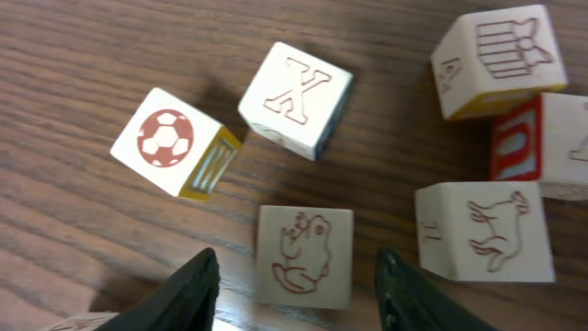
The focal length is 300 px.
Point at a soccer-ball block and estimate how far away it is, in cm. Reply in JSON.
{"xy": [176, 146], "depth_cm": 10.2}
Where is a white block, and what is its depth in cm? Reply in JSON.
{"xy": [480, 219], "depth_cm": 9.0}
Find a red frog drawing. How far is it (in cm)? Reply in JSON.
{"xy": [299, 274], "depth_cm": 9.2}
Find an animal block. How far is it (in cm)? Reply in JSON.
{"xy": [497, 63], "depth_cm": 10.0}
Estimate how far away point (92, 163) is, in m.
0.14
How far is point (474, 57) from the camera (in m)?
0.10
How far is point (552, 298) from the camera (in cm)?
11.2
